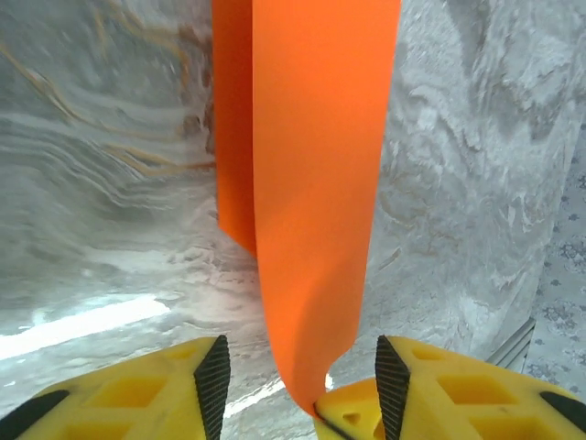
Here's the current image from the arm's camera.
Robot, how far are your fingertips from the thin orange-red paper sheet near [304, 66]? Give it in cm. 10.1 centimetres
